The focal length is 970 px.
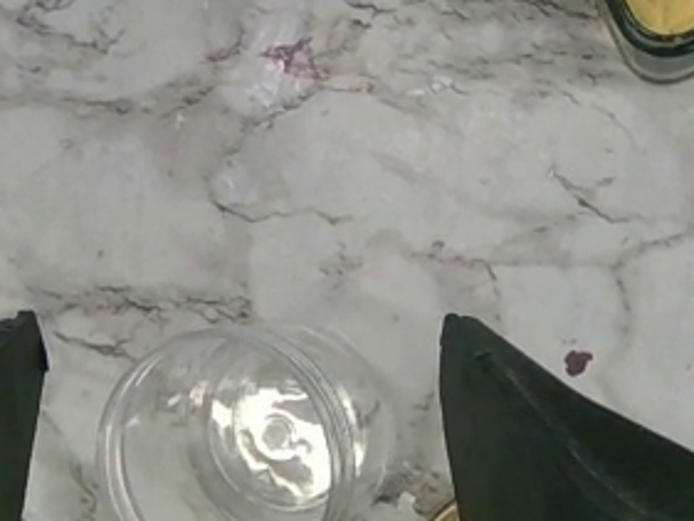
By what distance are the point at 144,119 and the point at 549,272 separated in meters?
0.165

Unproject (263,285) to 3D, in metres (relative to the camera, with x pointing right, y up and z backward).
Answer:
(-0.031, -0.009, -0.360)

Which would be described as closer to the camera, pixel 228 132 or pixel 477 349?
pixel 477 349

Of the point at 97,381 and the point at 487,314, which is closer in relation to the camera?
the point at 487,314

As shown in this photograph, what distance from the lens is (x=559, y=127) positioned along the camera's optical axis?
332 millimetres

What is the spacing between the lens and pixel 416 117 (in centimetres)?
34.6

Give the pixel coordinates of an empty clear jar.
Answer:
(238, 458)

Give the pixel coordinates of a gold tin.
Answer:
(663,20)

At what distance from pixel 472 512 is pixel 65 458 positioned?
0.950 feet

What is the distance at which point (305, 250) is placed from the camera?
356 millimetres

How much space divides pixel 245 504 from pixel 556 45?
19.8 centimetres

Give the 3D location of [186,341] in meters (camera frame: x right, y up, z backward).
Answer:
(-0.061, -0.031, -0.364)

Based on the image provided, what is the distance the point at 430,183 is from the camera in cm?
34.3

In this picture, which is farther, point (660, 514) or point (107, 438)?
point (107, 438)

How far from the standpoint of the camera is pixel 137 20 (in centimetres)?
37.9

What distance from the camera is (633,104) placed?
0.325 meters

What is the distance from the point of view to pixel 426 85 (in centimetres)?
34.5

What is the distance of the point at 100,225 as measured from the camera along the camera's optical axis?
1.249 feet

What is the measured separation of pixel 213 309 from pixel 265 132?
0.070 meters
